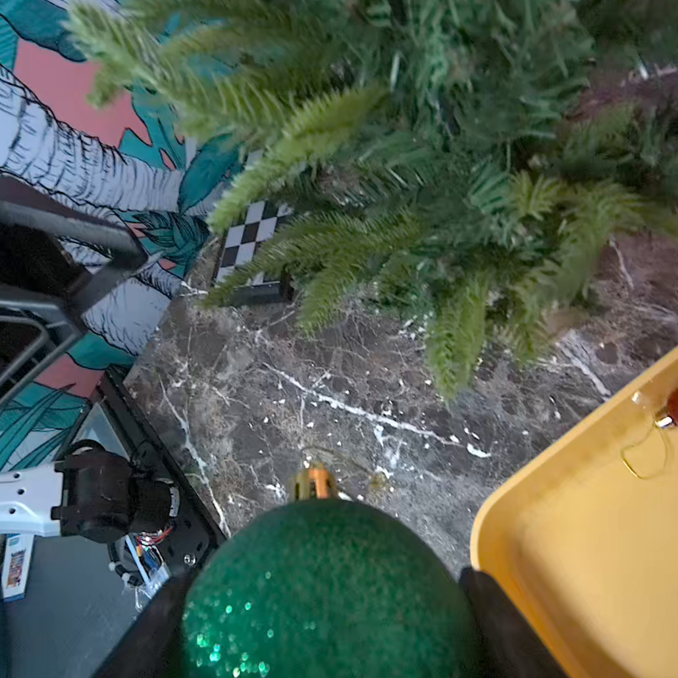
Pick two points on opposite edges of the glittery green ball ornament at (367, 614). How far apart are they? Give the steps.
True size ≈ 4.7 cm
Opposite edges: (183, 616), (471, 614)
Apparent size = √((471 − 183)² + (616 − 614)²) = 288 px
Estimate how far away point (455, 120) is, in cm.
16.9
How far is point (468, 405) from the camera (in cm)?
41.7
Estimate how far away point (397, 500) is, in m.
0.43
